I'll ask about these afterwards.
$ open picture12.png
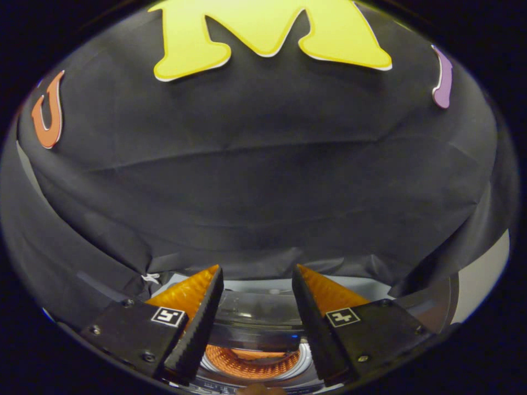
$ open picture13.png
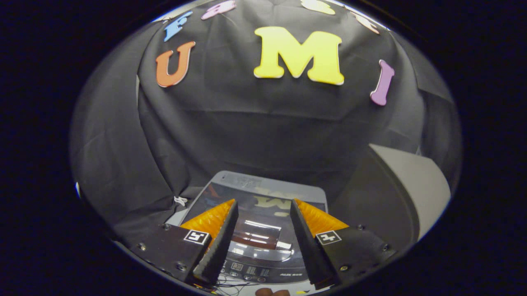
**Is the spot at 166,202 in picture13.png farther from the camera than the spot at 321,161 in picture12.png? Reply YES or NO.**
YES.

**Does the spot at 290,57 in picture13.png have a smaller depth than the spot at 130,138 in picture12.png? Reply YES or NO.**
NO.

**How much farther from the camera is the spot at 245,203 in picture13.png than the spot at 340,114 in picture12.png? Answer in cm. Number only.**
9.0

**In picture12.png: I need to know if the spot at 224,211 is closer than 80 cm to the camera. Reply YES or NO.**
YES.

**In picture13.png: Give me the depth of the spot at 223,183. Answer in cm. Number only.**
38.1

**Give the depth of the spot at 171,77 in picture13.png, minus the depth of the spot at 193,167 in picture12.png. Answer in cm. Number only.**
12.3

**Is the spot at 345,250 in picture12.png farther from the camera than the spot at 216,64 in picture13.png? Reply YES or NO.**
YES.

